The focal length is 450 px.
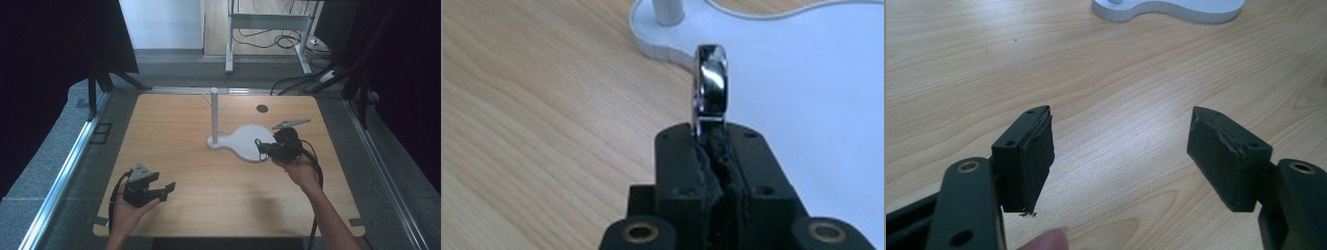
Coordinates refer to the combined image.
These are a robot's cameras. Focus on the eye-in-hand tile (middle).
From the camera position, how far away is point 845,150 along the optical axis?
24.4 centimetres

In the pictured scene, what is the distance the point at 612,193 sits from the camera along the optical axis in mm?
270

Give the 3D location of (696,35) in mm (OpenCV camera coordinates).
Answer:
(22, -60, 301)

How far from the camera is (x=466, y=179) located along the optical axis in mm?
293

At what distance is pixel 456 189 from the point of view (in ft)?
0.951

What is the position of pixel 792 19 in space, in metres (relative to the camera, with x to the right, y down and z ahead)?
(0.086, -0.070, 0.295)

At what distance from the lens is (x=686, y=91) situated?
0.297m

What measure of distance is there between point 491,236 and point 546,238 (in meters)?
0.036

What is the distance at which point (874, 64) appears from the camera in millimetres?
269

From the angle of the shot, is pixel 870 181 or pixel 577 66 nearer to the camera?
pixel 870 181

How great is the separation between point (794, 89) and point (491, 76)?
0.711 feet

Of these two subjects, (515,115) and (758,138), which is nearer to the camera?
(758,138)

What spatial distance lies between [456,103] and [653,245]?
0.978ft

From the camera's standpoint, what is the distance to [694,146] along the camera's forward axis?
10.7cm

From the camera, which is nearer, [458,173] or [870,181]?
[870,181]

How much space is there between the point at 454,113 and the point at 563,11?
11.3 cm

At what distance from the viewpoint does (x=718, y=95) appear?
0.105 m
